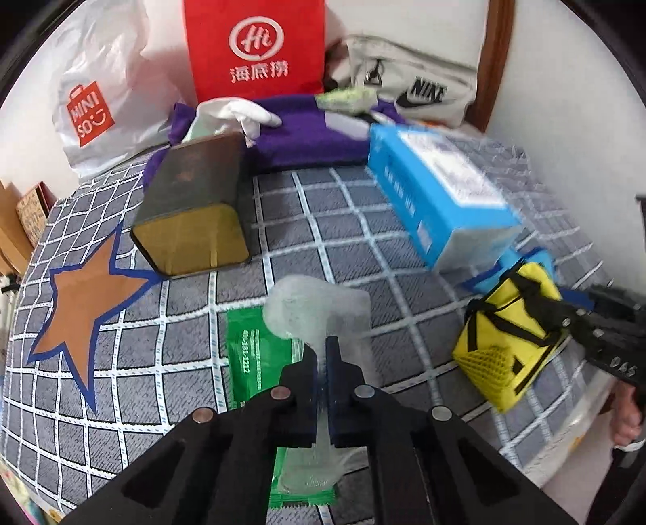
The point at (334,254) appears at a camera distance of 19.1 centimetres.
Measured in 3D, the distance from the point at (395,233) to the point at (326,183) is 9.2 centimetres.
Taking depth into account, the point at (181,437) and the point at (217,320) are 10.9 centimetres apart.
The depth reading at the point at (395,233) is 20.7 centimetres.
